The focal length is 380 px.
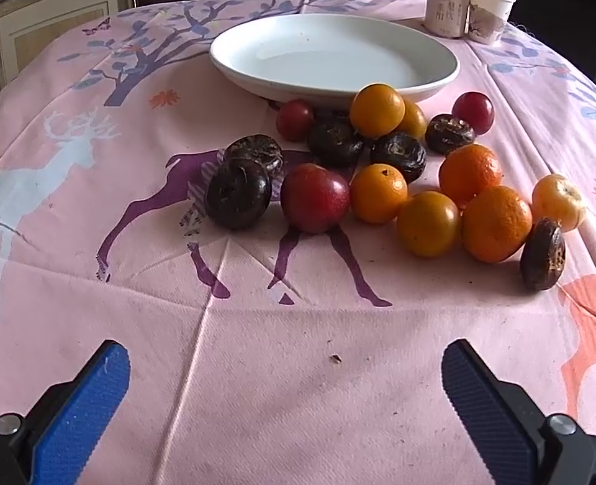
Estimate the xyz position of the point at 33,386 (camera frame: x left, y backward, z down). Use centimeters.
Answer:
(13.9, -15.7, 7.7)

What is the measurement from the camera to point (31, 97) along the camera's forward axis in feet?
1.194

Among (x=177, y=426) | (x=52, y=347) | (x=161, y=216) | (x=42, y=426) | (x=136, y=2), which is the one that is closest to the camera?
(x=42, y=426)

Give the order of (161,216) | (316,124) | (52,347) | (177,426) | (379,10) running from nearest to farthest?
(177,426), (52,347), (161,216), (316,124), (379,10)

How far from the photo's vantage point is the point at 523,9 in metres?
1.131

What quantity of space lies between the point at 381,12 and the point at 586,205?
1.568 ft

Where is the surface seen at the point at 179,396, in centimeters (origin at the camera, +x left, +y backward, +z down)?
(5.4, -16.1, 7.1)

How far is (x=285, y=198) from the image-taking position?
0.217 metres

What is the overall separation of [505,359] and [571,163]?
23.4cm

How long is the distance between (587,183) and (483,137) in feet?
0.361

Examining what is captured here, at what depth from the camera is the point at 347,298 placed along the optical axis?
0.657 ft

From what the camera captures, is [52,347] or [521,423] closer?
[521,423]

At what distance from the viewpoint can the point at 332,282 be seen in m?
0.207

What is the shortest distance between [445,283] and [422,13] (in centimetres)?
57.1

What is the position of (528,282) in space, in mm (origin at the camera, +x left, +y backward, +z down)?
(-133, -191, 23)

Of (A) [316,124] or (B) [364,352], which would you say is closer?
(B) [364,352]

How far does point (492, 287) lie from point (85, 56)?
0.583 m

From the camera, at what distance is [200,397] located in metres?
0.161

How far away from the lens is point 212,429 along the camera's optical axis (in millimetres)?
150

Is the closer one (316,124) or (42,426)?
(42,426)

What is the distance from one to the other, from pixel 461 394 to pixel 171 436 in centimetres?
12.1

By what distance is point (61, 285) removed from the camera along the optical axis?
20.2 cm

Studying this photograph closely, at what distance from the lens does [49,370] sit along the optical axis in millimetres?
164
